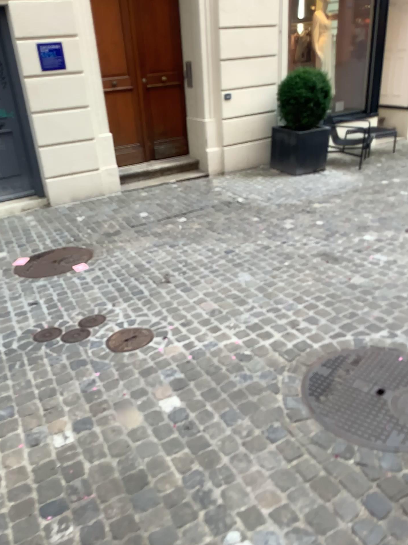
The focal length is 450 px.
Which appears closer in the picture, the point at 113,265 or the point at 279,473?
the point at 279,473

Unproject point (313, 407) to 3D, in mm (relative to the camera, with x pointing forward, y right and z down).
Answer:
(2045, 498, 610)

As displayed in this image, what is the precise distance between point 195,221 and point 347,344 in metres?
2.61

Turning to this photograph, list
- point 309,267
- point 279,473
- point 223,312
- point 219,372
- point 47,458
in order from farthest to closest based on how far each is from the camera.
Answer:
point 309,267, point 223,312, point 219,372, point 47,458, point 279,473

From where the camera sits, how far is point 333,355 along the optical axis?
2.38m

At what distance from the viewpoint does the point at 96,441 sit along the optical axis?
78.6 inches

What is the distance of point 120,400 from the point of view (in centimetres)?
224

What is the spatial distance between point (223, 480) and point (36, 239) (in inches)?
147

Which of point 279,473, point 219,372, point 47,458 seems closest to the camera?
point 279,473

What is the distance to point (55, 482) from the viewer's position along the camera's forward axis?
1.82 metres

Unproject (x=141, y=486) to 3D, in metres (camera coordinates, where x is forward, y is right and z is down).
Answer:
(1.75, -0.24, 0.83)

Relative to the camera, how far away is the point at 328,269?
133 inches

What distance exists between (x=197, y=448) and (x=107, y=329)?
123 cm

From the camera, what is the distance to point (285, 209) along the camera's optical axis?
4873mm

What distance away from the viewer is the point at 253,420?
79.4 inches

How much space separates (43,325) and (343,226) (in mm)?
2798

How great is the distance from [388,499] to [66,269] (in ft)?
10.3

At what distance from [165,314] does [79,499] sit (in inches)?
55.8

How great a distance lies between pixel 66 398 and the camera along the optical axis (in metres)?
2.30

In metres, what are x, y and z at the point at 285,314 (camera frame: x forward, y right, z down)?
(2.82, 0.51, 0.26)

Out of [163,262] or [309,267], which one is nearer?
[309,267]

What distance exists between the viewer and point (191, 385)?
7.52 ft

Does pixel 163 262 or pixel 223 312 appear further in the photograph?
pixel 163 262
